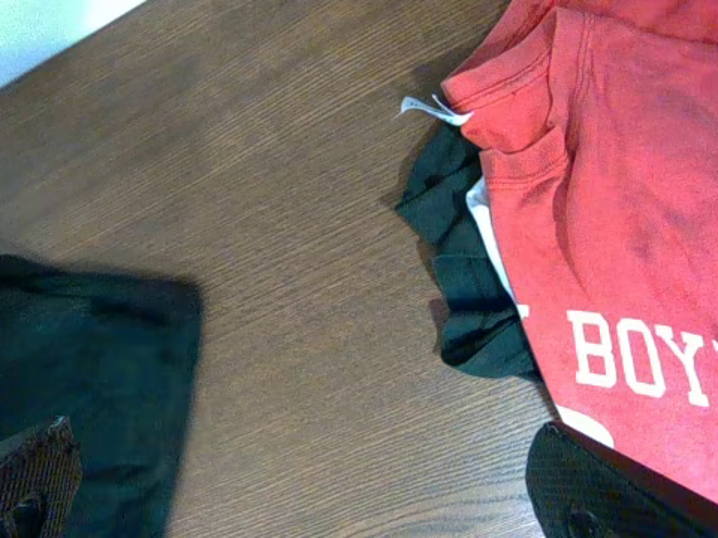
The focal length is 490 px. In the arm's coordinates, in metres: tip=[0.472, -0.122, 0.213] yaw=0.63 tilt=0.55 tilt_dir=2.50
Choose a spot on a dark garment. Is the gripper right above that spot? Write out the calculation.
Dark garment: pixel (483, 348)
Spot straight below the gripper: (364, 356)
Gap right in the picture ~ 0.071 m
Gap up in the picture ~ 0.008 m
Picture right, in the arm's axes = (cos(yaw), sin(yaw)) = (cos(0.63), sin(0.63)) = (0.808, 0.589)
Picture up, in the arm's axes = (-sin(yaw), cos(yaw)) = (-0.589, 0.808)
Move = gap right * picture right + gap up * picture up = 0.071 * (0.808, 0.589) + 0.008 * (-0.589, 0.808) = (0.053, 0.048) m
Goal = tip + move = (0.472, -0.122) + (0.053, 0.048) = (0.525, -0.074) m
Distance to move = sqrt(0.053**2 + 0.048**2) = 0.072 m
Lined up (within 0.02 m)? 0.072 >= 0.02, so no
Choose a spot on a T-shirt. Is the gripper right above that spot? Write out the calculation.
T-shirt: pixel (624, 126)
Spot straight below the gripper: (364, 356)
Gap right in the picture ~ 0.147 m
Gap up in the picture ~ 0.133 m
Picture right, in the arm's axes = (cos(yaw), sin(yaw)) = (cos(0.63), sin(0.63)) = (0.808, 0.589)
Picture up, in the arm's axes = (-sin(yaw), cos(yaw)) = (-0.589, 0.808)
Move = gap right * picture right + gap up * picture up = 0.147 * (0.808, 0.589) + 0.133 * (-0.589, 0.808) = (0.040, 0.194) m
Goal = tip + move = (0.472, -0.122) + (0.040, 0.194) = (0.512, 0.072) m
Distance to move = sqrt(0.040**2 + 0.194**2) = 0.198 m
Lined up (within 0.02 m)? 0.198 >= 0.02, so no
